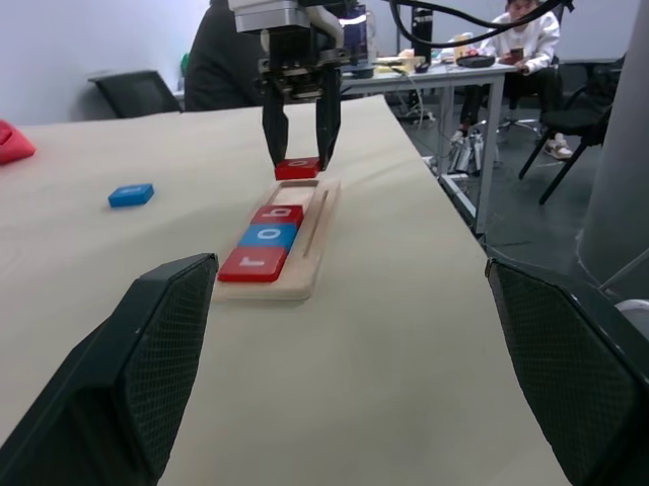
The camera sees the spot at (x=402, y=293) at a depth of 8.1 in.
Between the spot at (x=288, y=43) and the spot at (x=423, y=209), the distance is 6.0 in.
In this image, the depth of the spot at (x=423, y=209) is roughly 11.8 in.
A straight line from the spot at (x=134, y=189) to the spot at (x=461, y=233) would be 11.0 in long.
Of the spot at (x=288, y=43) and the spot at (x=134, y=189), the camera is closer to the spot at (x=288, y=43).
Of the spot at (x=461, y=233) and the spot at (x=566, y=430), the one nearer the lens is the spot at (x=566, y=430).
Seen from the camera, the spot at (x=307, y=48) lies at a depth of 10.8 in.
